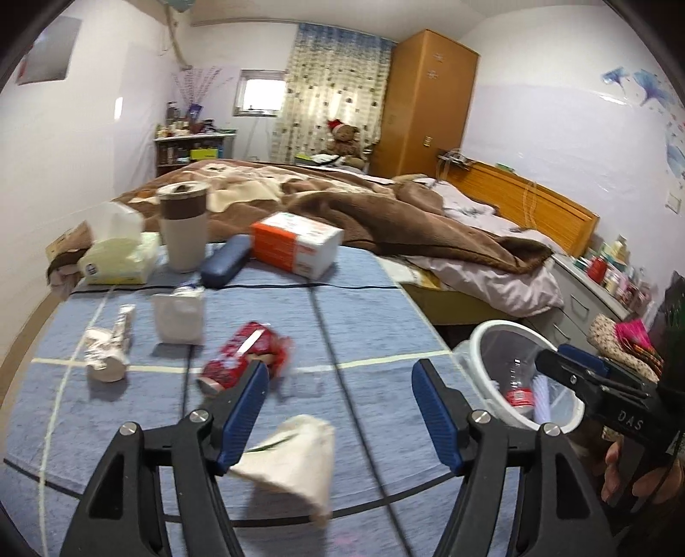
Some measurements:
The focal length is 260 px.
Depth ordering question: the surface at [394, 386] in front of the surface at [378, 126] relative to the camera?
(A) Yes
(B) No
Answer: A
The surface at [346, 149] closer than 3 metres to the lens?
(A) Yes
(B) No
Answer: A
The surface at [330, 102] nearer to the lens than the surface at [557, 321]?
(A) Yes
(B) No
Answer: B
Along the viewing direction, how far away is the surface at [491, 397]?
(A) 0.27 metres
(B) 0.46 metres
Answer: A
